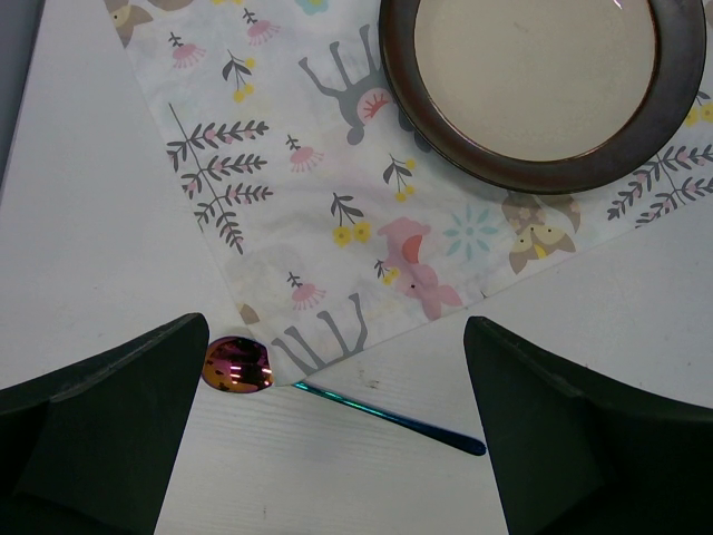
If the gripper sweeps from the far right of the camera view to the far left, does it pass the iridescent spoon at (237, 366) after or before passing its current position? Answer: after
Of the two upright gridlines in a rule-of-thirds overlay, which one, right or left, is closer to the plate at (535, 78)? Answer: right
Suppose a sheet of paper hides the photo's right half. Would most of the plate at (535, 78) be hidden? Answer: yes
